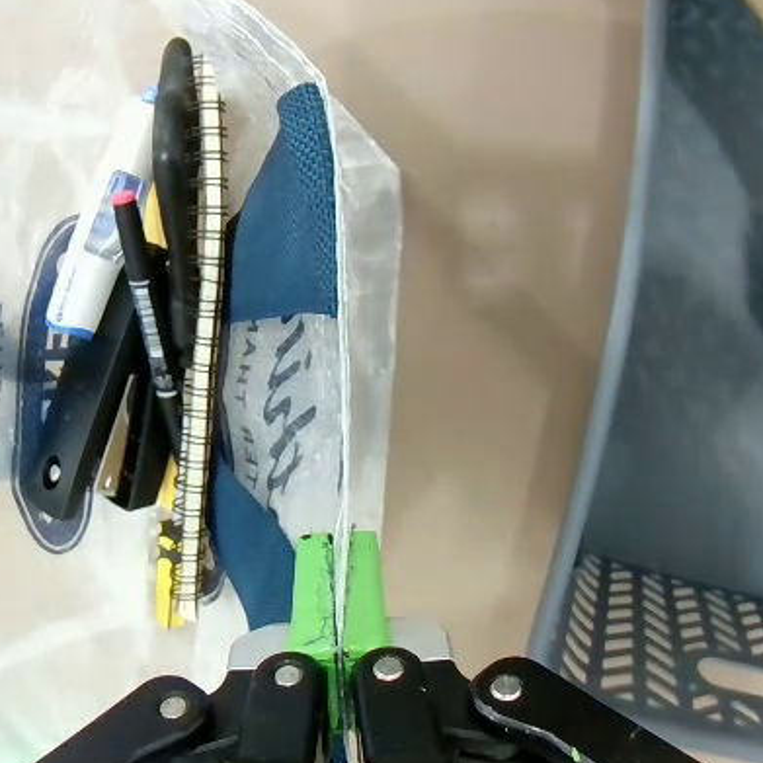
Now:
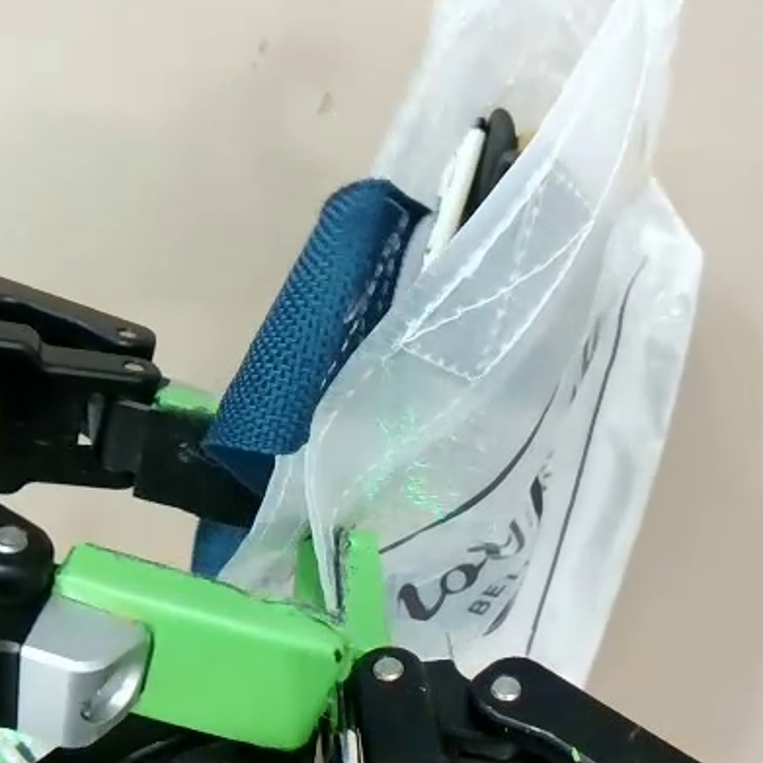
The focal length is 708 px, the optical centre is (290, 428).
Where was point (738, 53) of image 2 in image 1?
out of view
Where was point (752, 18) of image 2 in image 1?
out of view
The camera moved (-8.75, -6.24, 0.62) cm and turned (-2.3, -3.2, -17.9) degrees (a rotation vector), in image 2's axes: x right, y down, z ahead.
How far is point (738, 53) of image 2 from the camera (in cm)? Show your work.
Match in image 1: out of view, so can't triangulate
Depth ≈ 29.1 cm
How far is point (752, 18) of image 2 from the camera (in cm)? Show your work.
Match in image 1: out of view, so can't triangulate
Depth ≈ 28.5 cm
